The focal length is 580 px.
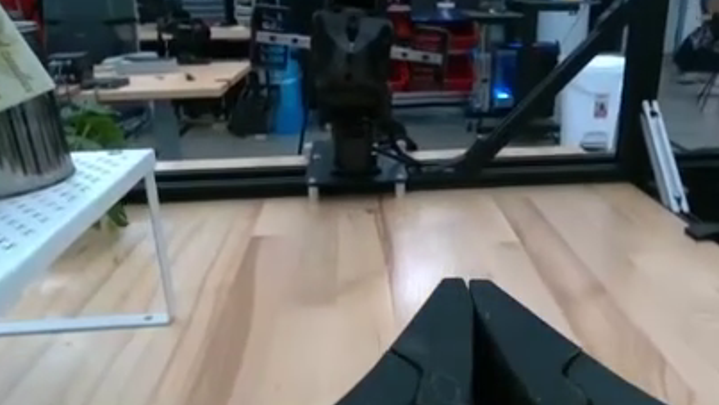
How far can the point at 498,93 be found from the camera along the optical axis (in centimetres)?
437.6

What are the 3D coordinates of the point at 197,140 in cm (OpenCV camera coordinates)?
(-86.5, -33.6, 322.0)

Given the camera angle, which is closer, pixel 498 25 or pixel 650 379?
pixel 650 379

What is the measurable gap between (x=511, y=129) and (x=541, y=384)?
69.1 cm

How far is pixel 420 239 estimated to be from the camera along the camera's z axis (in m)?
0.60

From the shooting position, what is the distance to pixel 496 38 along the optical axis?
13.945 ft

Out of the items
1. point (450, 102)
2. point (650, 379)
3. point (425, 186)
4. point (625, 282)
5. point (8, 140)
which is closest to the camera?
point (8, 140)

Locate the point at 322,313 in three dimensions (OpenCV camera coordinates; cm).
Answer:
(-2.9, 8.9, 46.8)

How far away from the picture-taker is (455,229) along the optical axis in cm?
61.7

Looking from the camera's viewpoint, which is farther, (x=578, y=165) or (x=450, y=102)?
(x=450, y=102)

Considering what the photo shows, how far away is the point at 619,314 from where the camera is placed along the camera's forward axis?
44.0cm

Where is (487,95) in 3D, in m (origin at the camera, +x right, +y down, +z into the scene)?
(1.004, -0.833, 4.432)

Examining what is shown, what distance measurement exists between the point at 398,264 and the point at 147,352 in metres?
0.23

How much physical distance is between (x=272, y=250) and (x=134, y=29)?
2808mm

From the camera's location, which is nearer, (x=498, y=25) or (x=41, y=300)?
(x=41, y=300)

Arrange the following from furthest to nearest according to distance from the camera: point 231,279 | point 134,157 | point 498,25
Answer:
point 498,25, point 231,279, point 134,157

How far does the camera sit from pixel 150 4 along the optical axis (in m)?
4.36

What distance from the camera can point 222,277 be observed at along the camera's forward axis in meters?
0.54

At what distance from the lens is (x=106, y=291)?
20.41 inches

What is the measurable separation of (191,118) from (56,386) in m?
3.17

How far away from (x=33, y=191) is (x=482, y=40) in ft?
14.07

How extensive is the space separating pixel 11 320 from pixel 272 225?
0.25 meters

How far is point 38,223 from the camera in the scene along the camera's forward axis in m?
0.30
